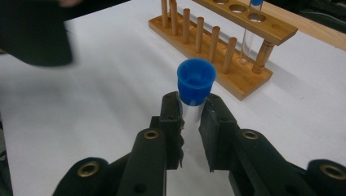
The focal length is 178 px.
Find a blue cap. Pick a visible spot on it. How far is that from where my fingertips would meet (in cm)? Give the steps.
Where the fingertips would meet: pixel (186, 108), depth ≈ 11.2 cm
Blue cap: pixel (196, 80), depth ≈ 6.9 cm
Forward = object depth - fingertip depth = 6.9 - 11.2 = -4.3 cm
Right of the fingertips ≈ 0.0 cm
Down from the fingertips ≈ -1.3 cm
Total distance = √(forward² + right² + down²) = √((-4.3)² + 0.0² + (-1.3)²) = 4.5 cm
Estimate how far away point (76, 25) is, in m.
0.38
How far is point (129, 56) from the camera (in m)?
0.31
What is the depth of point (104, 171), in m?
0.05
